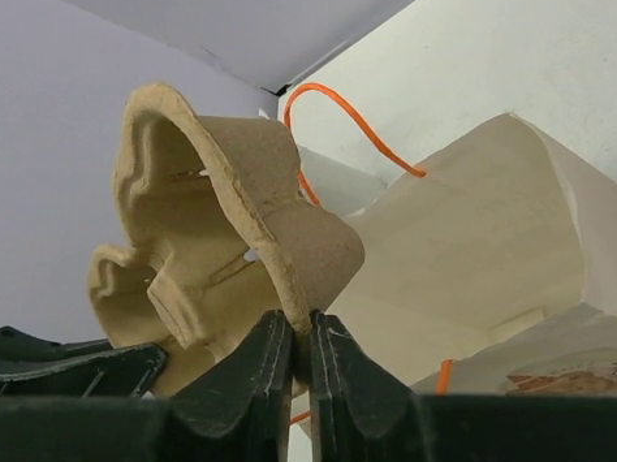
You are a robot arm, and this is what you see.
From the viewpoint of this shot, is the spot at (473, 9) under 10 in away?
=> no
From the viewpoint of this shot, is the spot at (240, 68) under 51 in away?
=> yes
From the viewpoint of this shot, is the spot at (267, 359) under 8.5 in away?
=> yes
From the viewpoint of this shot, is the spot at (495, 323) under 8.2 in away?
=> no
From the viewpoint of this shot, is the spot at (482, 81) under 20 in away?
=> no
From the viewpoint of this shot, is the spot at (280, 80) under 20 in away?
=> no
